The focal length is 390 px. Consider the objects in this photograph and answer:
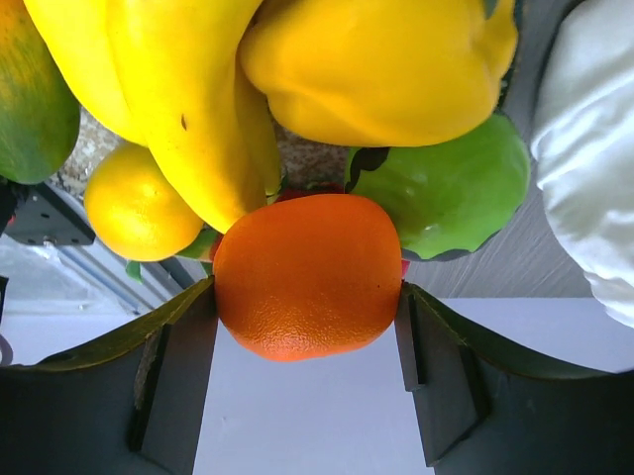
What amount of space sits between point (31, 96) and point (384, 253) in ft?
0.459

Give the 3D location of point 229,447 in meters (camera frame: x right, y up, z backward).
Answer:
(-0.103, -0.244, -0.445)

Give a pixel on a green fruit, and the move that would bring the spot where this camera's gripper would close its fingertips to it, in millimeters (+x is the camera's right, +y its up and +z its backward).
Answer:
(451, 188), offset (54, 37, -2)

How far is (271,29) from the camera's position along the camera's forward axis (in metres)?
0.112

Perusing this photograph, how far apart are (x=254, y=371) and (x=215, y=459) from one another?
4.10 inches

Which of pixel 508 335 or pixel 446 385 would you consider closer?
pixel 446 385

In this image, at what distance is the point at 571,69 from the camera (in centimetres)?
17.1

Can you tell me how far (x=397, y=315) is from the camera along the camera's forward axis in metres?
0.137

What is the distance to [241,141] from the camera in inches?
5.74

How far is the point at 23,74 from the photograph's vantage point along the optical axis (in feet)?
0.434

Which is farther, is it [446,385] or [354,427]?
[354,427]

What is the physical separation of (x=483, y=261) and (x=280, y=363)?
270 millimetres

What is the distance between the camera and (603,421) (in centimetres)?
4.3

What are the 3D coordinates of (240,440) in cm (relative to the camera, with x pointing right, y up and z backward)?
(-9.1, -23.7, -44.8)

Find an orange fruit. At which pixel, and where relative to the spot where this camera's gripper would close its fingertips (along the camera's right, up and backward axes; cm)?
[307,272], offset (-0.1, 0.6, 2.3)

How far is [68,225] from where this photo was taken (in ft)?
1.082

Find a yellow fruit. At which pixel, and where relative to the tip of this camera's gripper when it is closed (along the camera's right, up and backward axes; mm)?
(396, 59), offset (24, 67, 43)

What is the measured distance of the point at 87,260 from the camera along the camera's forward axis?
1.274ft

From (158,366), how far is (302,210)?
7.3 cm

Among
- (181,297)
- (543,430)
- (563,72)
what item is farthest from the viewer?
(563,72)
